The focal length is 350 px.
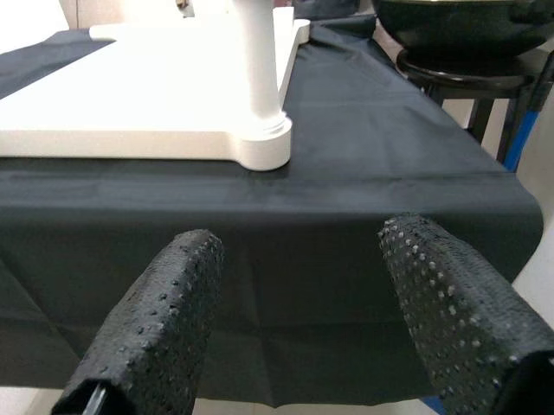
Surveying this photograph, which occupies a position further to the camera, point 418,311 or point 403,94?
point 403,94

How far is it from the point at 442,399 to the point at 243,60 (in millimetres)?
277

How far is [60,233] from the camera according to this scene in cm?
32.4

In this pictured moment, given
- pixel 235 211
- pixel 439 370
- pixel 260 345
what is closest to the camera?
pixel 439 370

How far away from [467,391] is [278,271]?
0.864 ft

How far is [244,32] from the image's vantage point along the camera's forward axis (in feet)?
0.89

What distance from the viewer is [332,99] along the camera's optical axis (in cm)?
47.4

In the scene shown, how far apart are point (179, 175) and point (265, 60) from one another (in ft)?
0.44

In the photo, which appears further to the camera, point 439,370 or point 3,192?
point 3,192

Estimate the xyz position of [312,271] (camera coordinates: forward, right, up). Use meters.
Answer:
(0.320, 0.029, -0.058)

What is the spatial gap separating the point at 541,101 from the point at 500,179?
0.41m

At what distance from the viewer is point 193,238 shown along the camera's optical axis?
0.09 metres

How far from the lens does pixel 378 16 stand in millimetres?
607

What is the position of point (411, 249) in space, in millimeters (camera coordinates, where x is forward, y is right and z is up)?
(85, 31, -10)

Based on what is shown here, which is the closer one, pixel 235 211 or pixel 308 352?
pixel 235 211

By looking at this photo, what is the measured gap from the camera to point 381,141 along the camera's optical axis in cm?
37.4

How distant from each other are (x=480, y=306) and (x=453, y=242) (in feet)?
0.06

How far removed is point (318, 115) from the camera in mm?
433

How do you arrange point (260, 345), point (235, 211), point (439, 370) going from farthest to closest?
point (260, 345), point (235, 211), point (439, 370)

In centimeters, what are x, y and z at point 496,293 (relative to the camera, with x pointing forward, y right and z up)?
(6.4, 4.0, -1.6)

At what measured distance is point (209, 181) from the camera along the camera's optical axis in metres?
0.33

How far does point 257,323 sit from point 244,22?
0.29 metres

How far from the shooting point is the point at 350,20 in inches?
32.46
